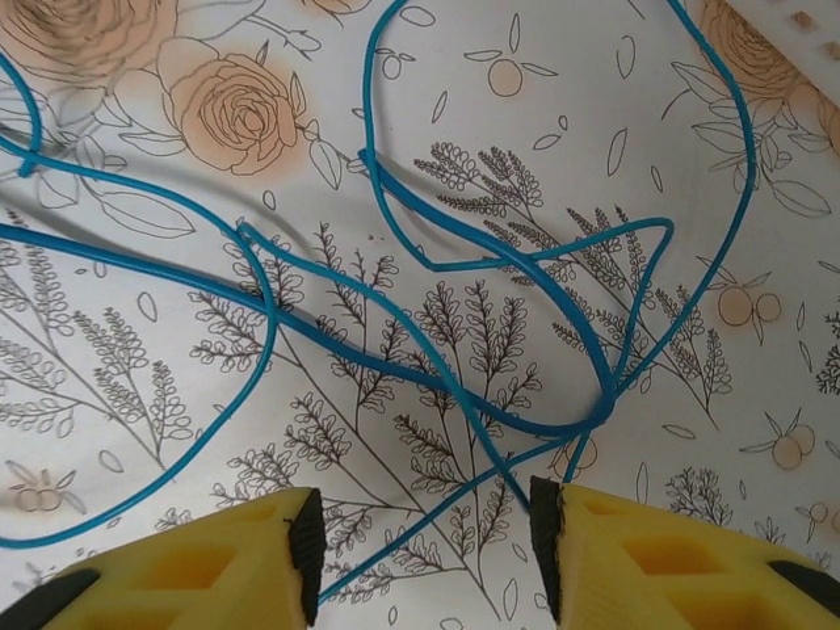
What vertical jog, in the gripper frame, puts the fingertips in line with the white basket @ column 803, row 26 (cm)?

8.2 cm up

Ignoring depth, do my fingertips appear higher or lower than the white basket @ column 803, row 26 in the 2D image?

lower

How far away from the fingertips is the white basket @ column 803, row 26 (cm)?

around 13.8 cm

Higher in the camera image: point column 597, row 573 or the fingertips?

the fingertips

